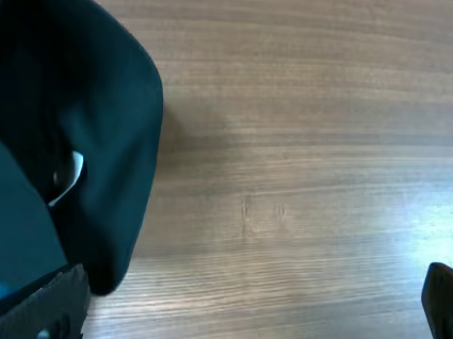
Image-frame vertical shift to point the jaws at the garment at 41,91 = up
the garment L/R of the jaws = left
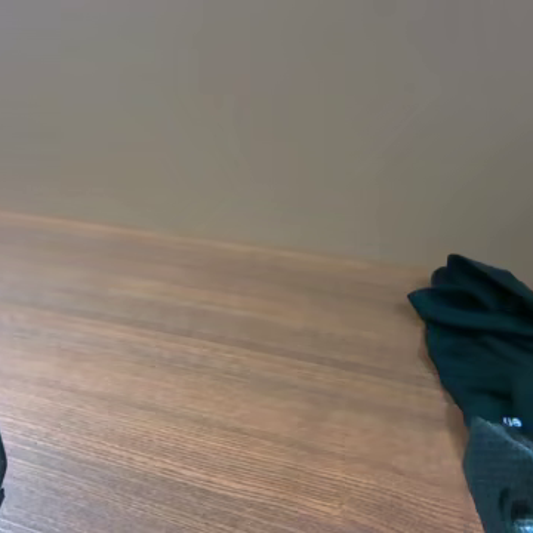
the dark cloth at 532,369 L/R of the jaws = right
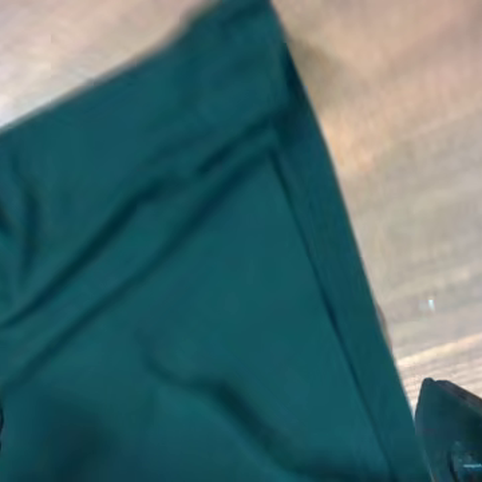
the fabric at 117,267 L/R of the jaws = left
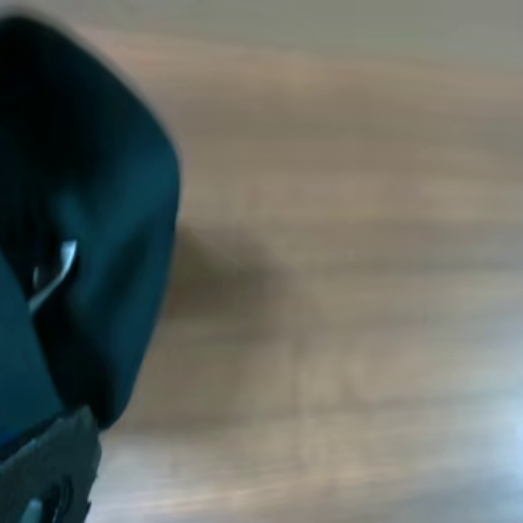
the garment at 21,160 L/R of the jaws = left
